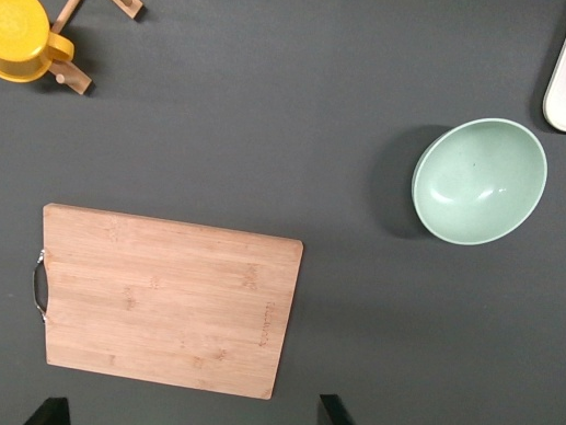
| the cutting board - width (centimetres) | 32.3 |
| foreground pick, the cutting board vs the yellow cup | yellow cup |
